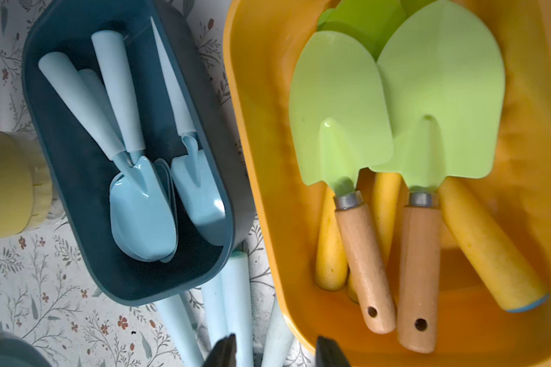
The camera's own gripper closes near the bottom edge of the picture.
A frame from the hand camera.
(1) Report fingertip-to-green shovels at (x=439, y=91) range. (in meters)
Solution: 0.159 m
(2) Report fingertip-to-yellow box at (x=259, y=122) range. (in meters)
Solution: 0.141 m
